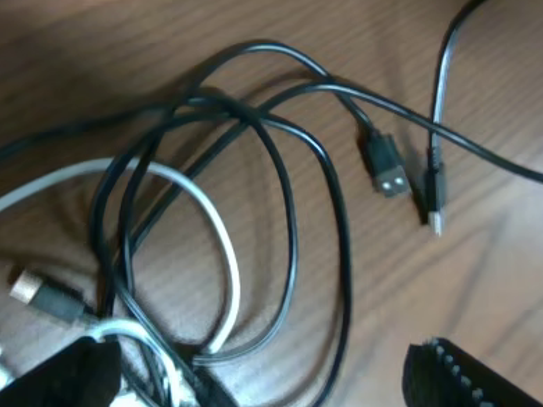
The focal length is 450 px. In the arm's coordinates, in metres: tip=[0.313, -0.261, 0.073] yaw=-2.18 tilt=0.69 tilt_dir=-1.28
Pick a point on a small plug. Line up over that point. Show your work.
Small plug: pixel (382, 157)
Going straight down, the gripper lands at: (161, 307)
Error right in the picture ≈ 0.097 m
Error up in the picture ≈ 0.063 m
Picture right, in the arm's axes = (cos(yaw), sin(yaw)) = (cos(-2.18), sin(-2.18)) = (-0.572, -0.820)
Picture up, in the arm's axes = (-sin(yaw), cos(yaw)) = (0.820, -0.572)
Move = error right × picture right + error up × picture up = 0.097 × (-0.572, -0.820) + 0.063 × (0.820, -0.572) = (-0.004, -0.116) m
Target = tip + move = (0.313, -0.261) + (-0.004, -0.116) = (0.309, -0.377) m
Distance to move = √((-0.004)² + (-0.116)²) = 0.116 m
Lined up already (within 0.02 m)? 0.116 ≥ 0.02, so no
